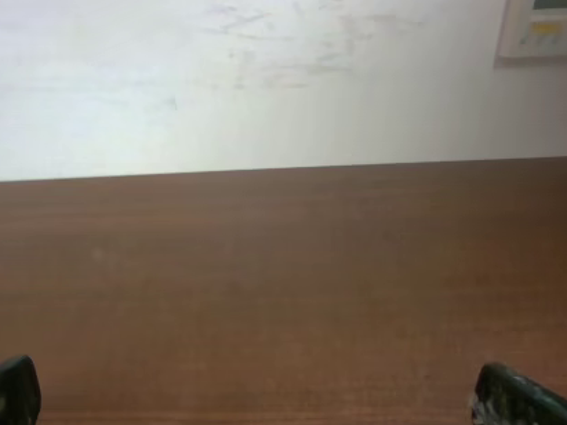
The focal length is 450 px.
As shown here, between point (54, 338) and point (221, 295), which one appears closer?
point (54, 338)

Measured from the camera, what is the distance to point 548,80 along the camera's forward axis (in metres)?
0.607

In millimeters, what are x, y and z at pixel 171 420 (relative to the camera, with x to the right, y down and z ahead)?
(-71, 132, 278)

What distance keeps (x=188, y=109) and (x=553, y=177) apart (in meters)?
0.486

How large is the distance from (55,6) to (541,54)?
594 mm

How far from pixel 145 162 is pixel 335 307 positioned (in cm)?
36.4

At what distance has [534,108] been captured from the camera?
62.4 cm

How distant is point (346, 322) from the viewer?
35.8 cm

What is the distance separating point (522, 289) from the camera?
1.303 ft

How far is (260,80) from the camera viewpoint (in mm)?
573

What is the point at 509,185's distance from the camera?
58.2 centimetres

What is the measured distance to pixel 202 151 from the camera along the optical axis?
0.611 meters

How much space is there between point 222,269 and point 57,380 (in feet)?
0.552

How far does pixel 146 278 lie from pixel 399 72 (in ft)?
1.325

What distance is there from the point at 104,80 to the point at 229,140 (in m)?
0.175

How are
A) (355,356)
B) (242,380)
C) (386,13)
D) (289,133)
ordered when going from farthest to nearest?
(289,133) > (386,13) > (355,356) > (242,380)

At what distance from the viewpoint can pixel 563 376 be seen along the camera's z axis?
1.025 feet

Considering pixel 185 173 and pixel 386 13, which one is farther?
pixel 185 173

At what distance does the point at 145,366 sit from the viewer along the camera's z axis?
317 mm

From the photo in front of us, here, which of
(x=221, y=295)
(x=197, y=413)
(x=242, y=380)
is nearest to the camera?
(x=197, y=413)

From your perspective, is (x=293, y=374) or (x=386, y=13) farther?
(x=386, y=13)

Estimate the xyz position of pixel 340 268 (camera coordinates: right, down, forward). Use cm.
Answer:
(5.2, 5.3, 42.4)

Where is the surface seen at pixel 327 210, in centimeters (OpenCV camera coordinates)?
(5.0, -0.2, 52.4)
